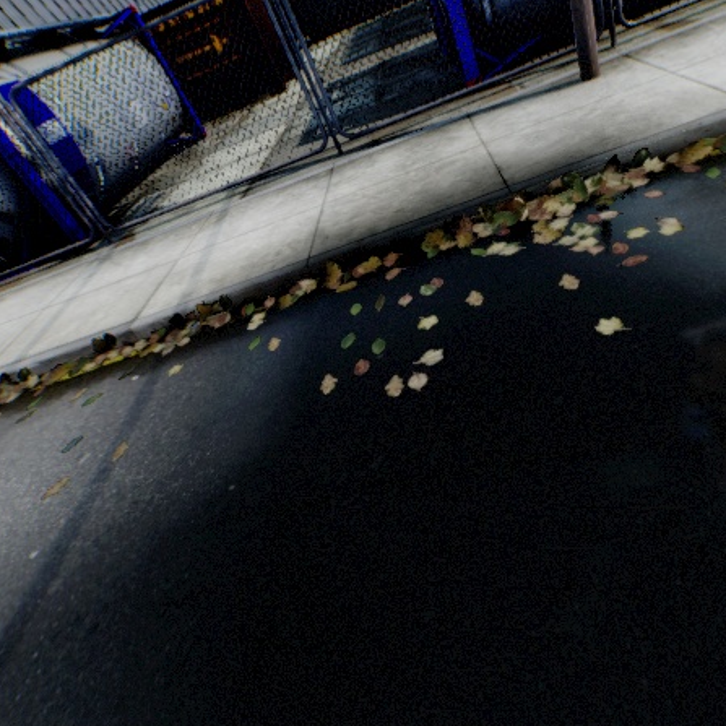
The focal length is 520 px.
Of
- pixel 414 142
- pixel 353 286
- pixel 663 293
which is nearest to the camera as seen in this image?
pixel 663 293

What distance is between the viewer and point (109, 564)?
2.99 metres

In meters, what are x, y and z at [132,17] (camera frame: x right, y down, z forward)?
(-5.24, -7.99, 12.42)

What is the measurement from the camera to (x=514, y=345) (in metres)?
2.98

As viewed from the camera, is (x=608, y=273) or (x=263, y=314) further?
(x=263, y=314)

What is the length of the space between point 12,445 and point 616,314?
188 inches

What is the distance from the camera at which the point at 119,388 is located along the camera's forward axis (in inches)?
184

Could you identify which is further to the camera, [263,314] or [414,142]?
[414,142]

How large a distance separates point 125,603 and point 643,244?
11.8 ft

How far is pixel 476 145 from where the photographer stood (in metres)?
5.35

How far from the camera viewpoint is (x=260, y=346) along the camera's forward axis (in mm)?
4234

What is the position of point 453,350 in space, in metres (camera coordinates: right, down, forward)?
(0.58, -0.08, 3.18)

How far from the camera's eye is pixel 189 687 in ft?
7.25

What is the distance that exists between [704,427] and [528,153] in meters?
3.37

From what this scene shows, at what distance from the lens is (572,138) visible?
448 cm

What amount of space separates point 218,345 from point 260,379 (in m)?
0.90

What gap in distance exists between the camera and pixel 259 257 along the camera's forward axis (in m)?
5.26

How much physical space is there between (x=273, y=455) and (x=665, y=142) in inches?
147

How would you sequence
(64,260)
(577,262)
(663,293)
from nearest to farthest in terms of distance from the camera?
(663,293) < (577,262) < (64,260)

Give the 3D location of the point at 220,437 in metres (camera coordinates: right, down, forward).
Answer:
(-0.91, 0.48, 3.49)

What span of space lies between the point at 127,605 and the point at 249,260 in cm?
340

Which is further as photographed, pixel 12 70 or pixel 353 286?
pixel 12 70

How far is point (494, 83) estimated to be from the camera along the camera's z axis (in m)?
6.54
